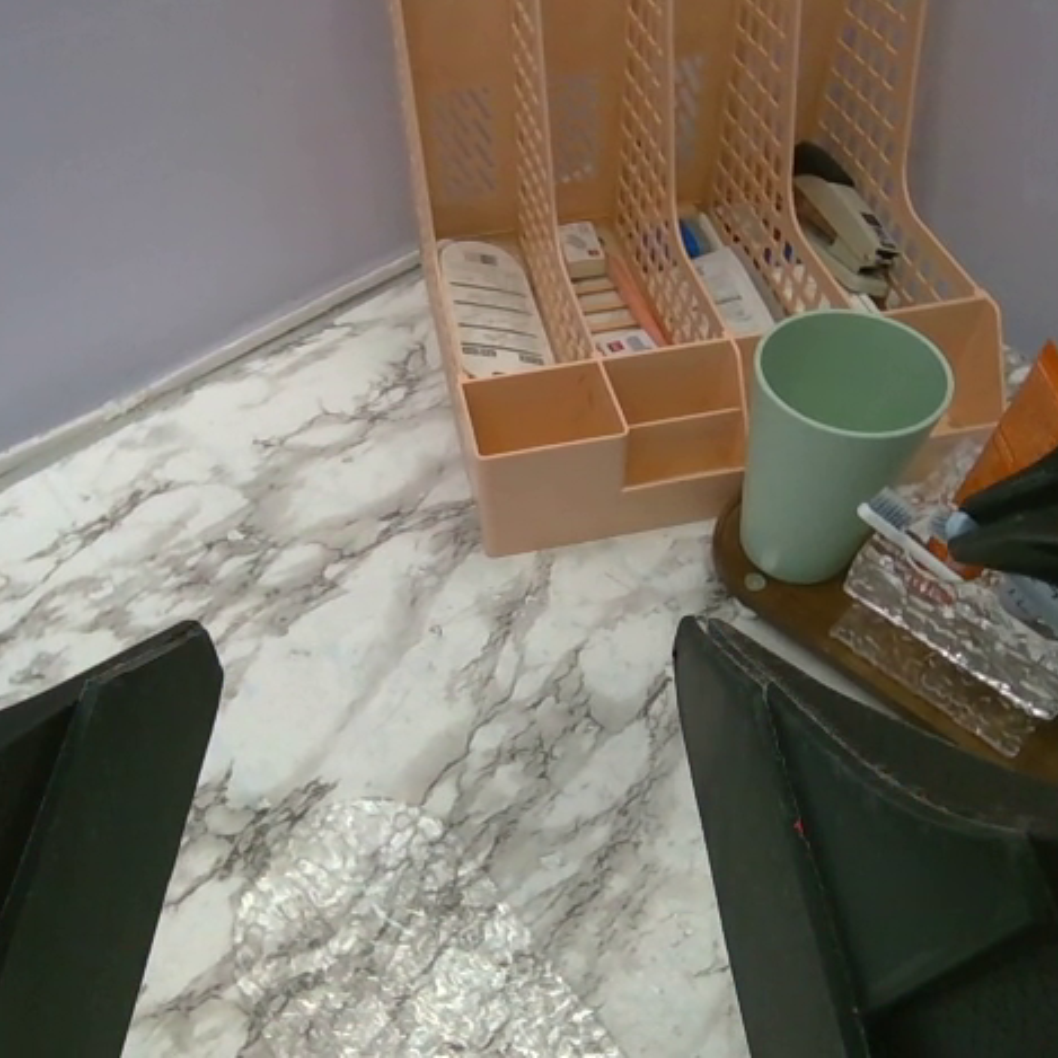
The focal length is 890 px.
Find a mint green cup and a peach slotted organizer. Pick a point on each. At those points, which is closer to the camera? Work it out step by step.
Mint green cup: at (840, 461), depth ≈ 38.8 cm
Peach slotted organizer: at (662, 247), depth ≈ 61.4 cm
Depths: 38.8 < 61.4
Answer: mint green cup
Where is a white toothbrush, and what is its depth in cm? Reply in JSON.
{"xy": [892, 524], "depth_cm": 38.6}
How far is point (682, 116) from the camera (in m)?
0.674
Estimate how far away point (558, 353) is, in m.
0.620
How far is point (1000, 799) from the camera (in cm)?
7.4
